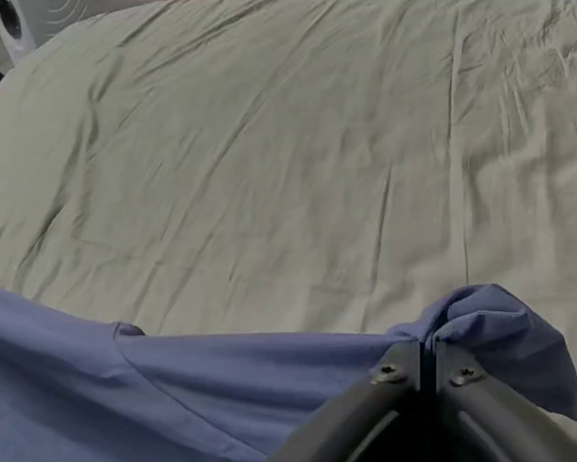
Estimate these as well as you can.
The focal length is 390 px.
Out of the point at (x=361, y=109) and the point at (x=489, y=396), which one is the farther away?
The farther one is the point at (x=361, y=109).
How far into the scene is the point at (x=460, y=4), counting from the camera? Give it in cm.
Its depth is about 61 cm.
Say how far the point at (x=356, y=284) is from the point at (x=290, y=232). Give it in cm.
Looks like 8 cm.
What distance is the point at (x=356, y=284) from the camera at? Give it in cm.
The depth is 31 cm.
